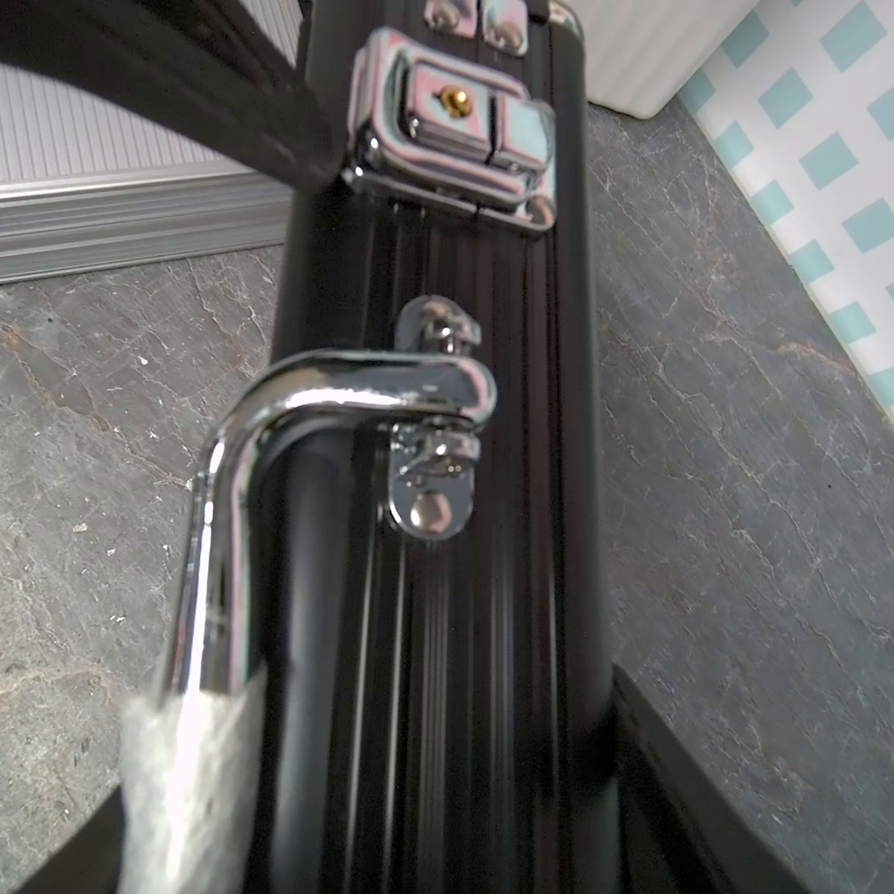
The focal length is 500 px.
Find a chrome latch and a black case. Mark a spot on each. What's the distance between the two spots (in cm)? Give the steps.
Chrome latch: pixel (447, 128), depth ≈ 8.7 cm
Black case: pixel (437, 761), depth ≈ 6.7 cm
Difference across the image ≈ 9.1 cm
Depth difference = 8.7 - 6.7 = 2.0 cm
Distance = √(difference across the image² + depth difference²) = √(9.1² + 2.0²) = 9.3 cm
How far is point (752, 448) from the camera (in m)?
0.366
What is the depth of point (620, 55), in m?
0.361
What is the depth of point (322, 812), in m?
0.063
